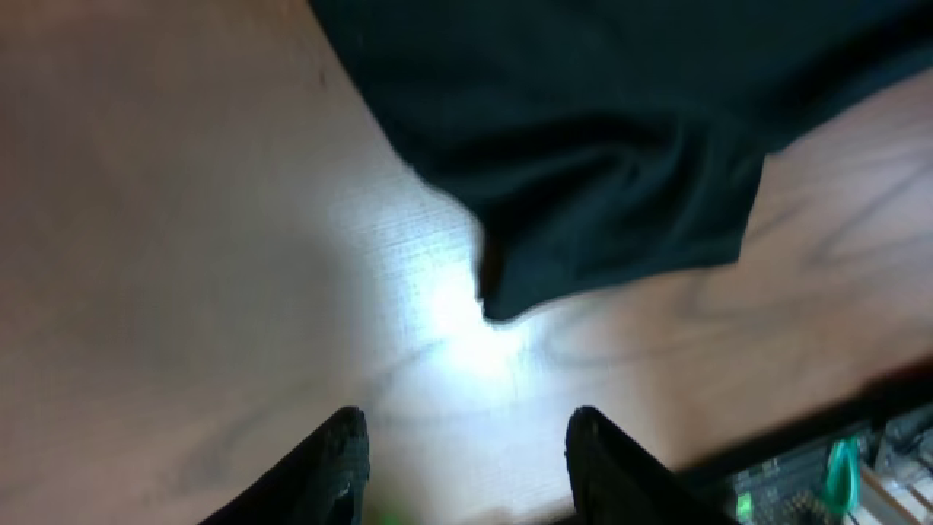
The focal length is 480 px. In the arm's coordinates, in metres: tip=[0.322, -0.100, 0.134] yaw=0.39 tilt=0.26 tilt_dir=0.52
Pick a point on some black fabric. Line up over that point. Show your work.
Black fabric: pixel (591, 114)
Going straight down, the gripper lands at: (391, 210)
Gap right in the picture ≈ 0.095 m
Gap up in the picture ≈ 0.042 m
Picture right, in the arm's axes = (cos(yaw), sin(yaw)) = (cos(0.39), sin(0.39)) = (0.925, 0.380)
Picture up, in the arm's axes = (-sin(yaw), cos(yaw)) = (-0.380, 0.925)
Move = gap right × picture right + gap up × picture up = 0.095 × (0.925, 0.380) + 0.042 × (-0.380, 0.925) = (0.072, 0.075) m
New position = tip + move = (0.322, -0.100) + (0.072, 0.075) = (0.394, -0.025) m
Length of the move = √(0.072² + 0.075²) = 0.104 m
Lined up before moving (within 0.02 m)? 0.104 ≥ 0.02, so no
